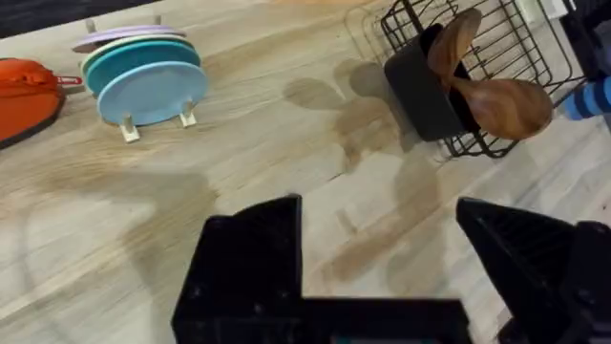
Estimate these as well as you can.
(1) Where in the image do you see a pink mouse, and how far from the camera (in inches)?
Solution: This photo doesn't show any pink mouse.
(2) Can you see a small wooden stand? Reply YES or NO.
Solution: YES
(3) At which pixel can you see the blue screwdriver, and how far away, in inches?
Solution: The camera can't see the blue screwdriver from here.
